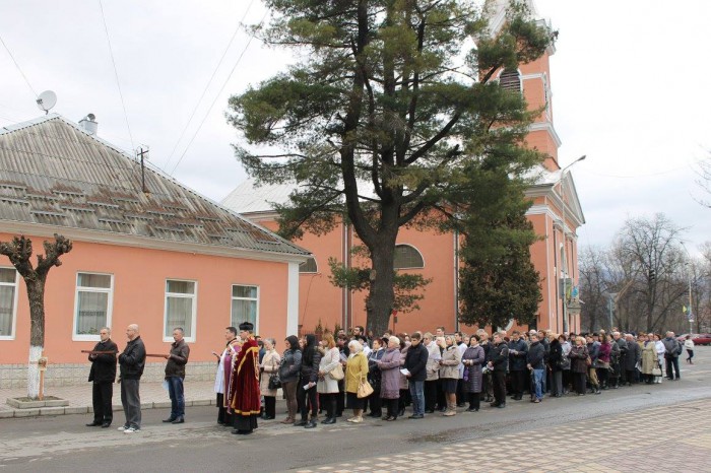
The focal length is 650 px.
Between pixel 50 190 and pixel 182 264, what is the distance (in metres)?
4.32

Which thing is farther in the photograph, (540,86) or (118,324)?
(540,86)

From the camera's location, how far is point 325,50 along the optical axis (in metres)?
19.1

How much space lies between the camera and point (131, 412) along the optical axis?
1071 centimetres

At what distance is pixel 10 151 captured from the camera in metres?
18.4

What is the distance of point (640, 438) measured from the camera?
32.7 ft

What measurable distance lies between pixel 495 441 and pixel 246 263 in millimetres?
13290

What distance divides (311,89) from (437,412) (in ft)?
31.1

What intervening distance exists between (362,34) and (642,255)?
47692mm

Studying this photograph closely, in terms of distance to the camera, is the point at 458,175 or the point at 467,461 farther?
the point at 458,175

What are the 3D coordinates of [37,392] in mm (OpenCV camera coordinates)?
(-6494, 3180, 13188)

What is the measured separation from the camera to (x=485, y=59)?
1848 cm

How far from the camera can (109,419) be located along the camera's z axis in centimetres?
1116

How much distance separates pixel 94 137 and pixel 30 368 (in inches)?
415

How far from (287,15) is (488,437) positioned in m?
13.9

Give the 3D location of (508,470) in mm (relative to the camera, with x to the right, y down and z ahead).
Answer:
(1834, 2809, 7758)

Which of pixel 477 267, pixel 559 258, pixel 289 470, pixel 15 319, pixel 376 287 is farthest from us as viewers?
pixel 559 258

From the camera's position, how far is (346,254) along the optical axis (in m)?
39.1

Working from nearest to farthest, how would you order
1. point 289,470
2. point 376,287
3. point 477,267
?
point 289,470, point 376,287, point 477,267

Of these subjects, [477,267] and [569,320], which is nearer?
[477,267]

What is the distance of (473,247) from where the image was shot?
66.7 feet

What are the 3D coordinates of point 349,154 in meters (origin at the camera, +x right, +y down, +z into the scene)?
(-0.17, -2.47, 19.53)

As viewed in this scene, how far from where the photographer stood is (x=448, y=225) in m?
21.2
